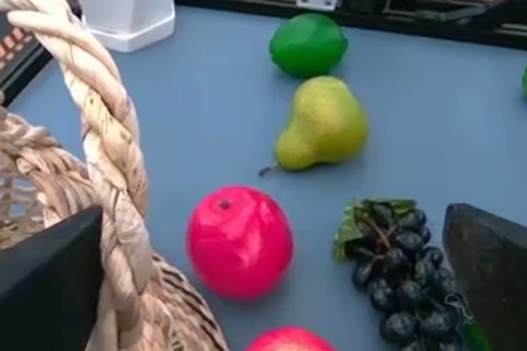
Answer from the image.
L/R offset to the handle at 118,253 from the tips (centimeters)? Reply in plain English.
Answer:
Relative to the jaws, the side-to-side position of the handle at 118,253 is 3.2 cm left.
